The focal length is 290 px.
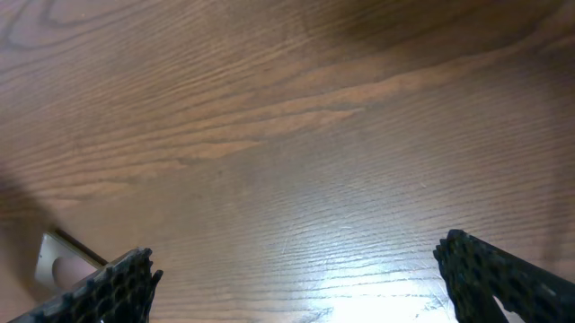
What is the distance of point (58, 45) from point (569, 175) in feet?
1.86

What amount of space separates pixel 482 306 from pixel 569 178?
0.22 metres

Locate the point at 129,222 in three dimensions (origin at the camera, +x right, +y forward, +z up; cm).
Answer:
(-19.0, 35.6, -7.7)

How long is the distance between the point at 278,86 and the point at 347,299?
0.720 feet

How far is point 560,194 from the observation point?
0.23 metres

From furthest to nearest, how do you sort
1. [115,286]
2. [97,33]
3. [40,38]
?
1. [40,38]
2. [97,33]
3. [115,286]

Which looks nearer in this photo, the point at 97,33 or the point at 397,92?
the point at 397,92

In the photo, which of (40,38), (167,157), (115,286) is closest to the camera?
(115,286)

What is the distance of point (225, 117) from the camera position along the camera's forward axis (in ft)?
1.02

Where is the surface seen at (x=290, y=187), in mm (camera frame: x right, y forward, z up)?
(6, 293, -28)

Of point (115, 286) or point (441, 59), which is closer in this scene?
point (115, 286)

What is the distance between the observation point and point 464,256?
0.08 meters

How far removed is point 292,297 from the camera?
29.7cm

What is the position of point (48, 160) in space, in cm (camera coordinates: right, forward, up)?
(-32.4, 39.4, 0.0)

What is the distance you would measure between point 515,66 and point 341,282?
239 mm

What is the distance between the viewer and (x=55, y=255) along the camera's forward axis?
0.38 m

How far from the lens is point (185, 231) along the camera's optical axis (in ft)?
1.09

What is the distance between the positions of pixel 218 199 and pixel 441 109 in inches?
9.23

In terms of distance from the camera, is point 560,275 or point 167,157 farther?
point 167,157

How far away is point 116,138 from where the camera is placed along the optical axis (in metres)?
0.36

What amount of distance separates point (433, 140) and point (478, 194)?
0.06m

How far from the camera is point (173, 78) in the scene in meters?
0.33

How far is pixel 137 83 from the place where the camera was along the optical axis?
1.130 feet
